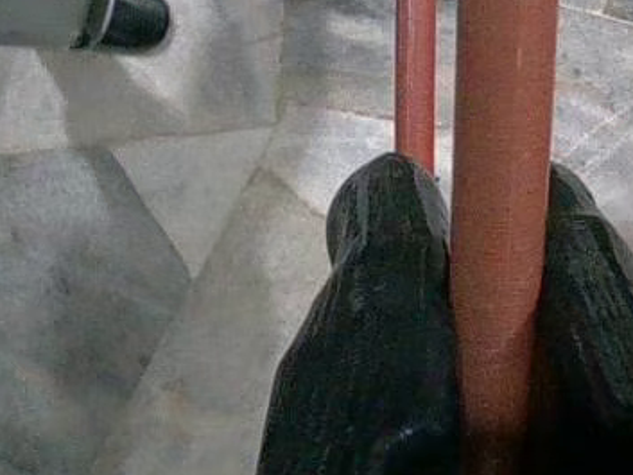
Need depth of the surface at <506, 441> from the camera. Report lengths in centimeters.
7 centimeters

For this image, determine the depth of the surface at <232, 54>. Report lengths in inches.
30 inches

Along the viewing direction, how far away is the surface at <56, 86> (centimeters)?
76 centimeters

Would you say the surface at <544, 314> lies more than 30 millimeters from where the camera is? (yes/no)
Yes

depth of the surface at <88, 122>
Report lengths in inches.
30 inches

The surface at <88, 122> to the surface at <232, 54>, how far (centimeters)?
16 centimeters

